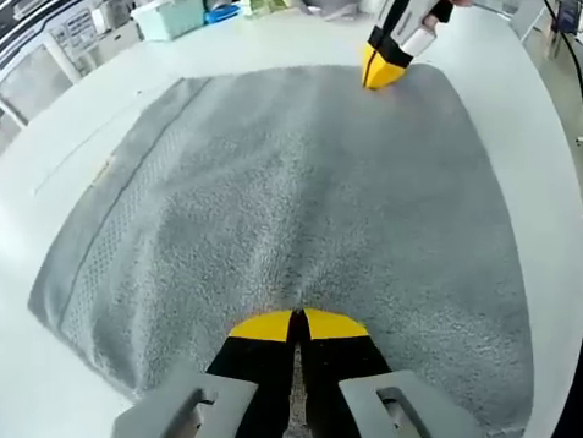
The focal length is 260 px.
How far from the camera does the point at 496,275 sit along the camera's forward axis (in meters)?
0.11

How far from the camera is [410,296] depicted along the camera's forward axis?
0.384 feet

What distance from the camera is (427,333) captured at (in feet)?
0.34

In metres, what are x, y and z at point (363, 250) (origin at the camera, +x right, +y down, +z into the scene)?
(0.039, 0.018, 0.138)

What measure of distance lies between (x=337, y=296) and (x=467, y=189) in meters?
0.12

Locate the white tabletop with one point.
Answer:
(38,349)

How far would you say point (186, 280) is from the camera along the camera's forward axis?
135 mm

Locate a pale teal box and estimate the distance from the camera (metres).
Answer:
[170, 16], 0.486 metres

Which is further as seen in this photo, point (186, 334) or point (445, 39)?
point (445, 39)

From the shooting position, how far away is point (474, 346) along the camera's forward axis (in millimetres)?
94

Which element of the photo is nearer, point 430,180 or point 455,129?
point 430,180

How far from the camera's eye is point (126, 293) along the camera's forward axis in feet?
0.44

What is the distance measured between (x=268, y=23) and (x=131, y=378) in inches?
25.21

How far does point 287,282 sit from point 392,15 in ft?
0.79

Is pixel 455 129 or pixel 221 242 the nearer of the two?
pixel 221 242

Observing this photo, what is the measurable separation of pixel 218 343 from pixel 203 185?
0.11 metres

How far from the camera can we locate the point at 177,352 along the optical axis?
0.364 ft

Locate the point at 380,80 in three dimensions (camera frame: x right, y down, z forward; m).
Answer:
(0.087, -0.135, 0.217)

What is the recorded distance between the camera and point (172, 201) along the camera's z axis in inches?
6.89
